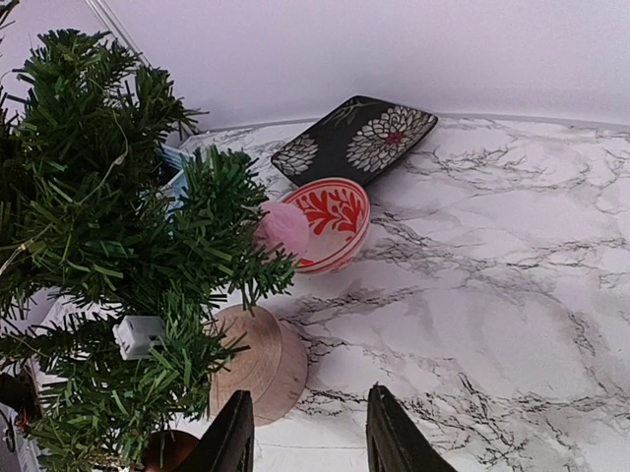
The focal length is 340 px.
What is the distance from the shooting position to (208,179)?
130mm

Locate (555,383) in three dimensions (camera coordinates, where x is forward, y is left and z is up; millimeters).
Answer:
(185, -183, -110)

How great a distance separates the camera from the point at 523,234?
0.275 m

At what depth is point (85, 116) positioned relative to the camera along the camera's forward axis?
0.103m

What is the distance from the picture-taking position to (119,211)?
4.58 inches

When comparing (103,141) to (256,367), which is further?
(256,367)

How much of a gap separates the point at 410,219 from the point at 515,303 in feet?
0.478

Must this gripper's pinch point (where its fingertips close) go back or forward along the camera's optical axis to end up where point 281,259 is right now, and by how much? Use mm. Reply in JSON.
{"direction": "forward", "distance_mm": 78}

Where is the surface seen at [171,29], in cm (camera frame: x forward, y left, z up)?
(61.9, 29.9, 45.3)

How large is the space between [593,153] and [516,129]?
0.352 feet

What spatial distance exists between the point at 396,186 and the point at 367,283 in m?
0.134

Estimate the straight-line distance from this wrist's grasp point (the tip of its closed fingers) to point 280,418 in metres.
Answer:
0.209

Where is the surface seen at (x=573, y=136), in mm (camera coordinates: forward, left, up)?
(311, -323, 119)

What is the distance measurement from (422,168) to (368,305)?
188 millimetres

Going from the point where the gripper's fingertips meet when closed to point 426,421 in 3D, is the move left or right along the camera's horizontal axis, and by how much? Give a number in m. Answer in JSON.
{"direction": "right", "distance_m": 0.089}

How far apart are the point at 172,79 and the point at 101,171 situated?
0.793 metres

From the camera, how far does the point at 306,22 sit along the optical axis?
0.465 meters

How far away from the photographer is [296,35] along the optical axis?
19.57 inches

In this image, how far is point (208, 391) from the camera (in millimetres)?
94

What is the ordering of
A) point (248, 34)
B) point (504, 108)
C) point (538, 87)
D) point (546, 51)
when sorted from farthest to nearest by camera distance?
point (248, 34)
point (504, 108)
point (538, 87)
point (546, 51)

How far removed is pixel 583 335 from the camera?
194 mm

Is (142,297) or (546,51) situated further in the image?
(546,51)

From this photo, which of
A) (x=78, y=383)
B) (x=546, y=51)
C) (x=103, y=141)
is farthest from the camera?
(x=546, y=51)

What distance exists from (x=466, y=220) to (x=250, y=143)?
0.469 meters

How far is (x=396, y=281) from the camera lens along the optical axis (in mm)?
312

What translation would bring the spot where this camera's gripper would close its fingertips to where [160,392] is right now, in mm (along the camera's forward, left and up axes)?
(3, 49, -1)

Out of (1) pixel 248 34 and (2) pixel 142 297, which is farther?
(1) pixel 248 34
